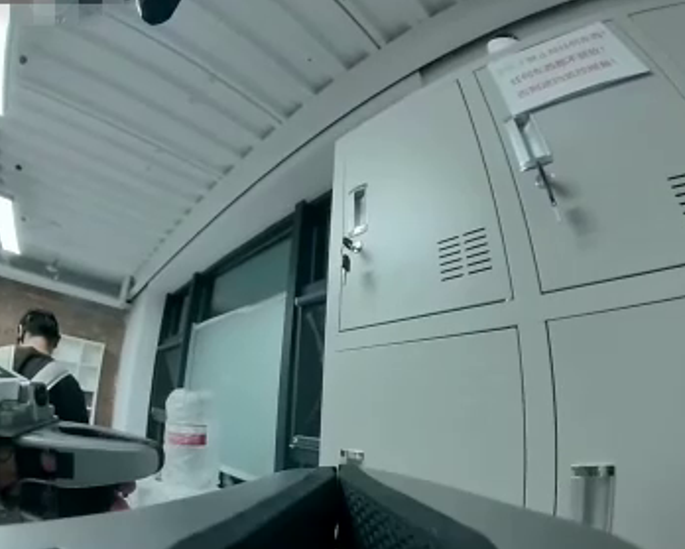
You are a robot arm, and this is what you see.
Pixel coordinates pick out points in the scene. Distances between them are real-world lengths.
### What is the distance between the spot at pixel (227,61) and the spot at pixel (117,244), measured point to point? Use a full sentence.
The spot at pixel (227,61) and the spot at pixel (117,244) sit about 2.69 m from each other.

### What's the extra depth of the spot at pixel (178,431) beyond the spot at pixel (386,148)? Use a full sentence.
Subtracting the depth of the spot at pixel (386,148) from that of the spot at pixel (178,431) gives 0.62 m.

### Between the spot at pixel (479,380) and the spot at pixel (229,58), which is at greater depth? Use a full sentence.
Out of the spot at pixel (479,380) and the spot at pixel (229,58), the one further from the camera is the spot at pixel (229,58).

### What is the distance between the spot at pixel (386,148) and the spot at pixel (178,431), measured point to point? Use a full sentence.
Between the spot at pixel (386,148) and the spot at pixel (178,431), the distance is 1.43 m.

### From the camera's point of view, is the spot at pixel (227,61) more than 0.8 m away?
yep

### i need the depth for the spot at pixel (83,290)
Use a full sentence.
The spot at pixel (83,290) sits 3.44 m from the camera.

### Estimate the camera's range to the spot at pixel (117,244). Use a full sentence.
From where the picture was taken, the spot at pixel (117,244) is about 3.02 m away.

